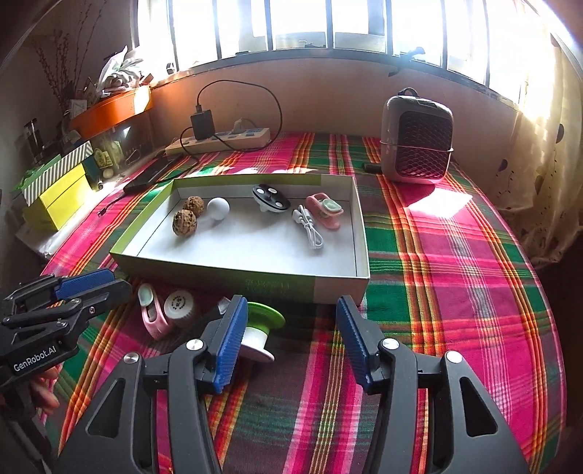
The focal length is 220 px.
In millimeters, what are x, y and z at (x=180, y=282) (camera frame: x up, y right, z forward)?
(-33, -96, 180)

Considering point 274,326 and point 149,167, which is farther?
point 149,167

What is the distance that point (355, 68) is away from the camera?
1.225 feet

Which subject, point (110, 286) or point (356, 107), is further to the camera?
point (356, 107)

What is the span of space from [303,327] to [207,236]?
0.145m

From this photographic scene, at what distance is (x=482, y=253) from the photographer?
193 mm

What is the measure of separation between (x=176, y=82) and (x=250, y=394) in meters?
0.709

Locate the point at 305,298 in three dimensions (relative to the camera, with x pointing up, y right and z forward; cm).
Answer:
(-4.0, 1.1, 16.6)

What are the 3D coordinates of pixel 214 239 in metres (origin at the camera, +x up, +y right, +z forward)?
(0.006, -0.081, 0.231)

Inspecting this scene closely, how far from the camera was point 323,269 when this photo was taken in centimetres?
19.4

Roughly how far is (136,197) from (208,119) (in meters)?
0.248

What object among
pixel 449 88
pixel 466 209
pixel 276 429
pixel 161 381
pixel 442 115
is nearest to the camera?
pixel 161 381

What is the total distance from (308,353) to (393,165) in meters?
0.268

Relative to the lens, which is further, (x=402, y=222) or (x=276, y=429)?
(x=402, y=222)

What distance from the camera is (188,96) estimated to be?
47.7 cm

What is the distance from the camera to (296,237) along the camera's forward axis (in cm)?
22.6

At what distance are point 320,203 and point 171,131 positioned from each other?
58.7cm

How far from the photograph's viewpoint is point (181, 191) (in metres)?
0.289

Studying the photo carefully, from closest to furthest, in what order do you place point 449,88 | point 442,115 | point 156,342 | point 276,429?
point 276,429 < point 156,342 < point 442,115 < point 449,88

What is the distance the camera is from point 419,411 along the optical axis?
0.099 metres

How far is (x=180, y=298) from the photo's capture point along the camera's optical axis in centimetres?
15.7

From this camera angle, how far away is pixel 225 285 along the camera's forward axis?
16.9cm

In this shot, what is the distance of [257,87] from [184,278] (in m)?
0.496
